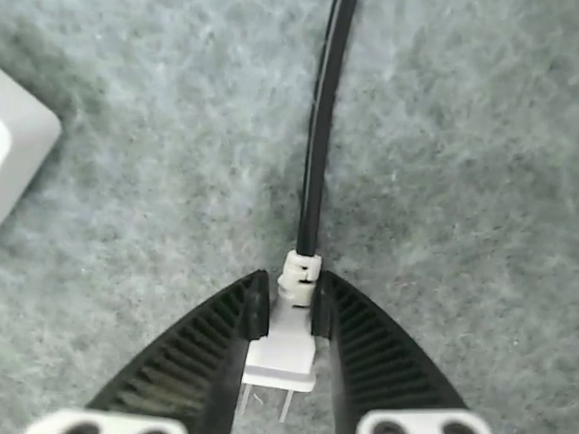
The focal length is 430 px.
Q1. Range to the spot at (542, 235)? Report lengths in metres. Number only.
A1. 0.126

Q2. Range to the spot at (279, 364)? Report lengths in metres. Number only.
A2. 0.130

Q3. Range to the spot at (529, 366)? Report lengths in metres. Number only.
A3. 0.141

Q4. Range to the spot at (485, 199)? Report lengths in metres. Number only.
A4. 0.122

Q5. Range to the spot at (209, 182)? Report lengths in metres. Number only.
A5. 0.120

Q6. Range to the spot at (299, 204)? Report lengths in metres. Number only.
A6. 0.123

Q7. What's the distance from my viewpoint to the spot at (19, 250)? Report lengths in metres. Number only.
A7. 0.126

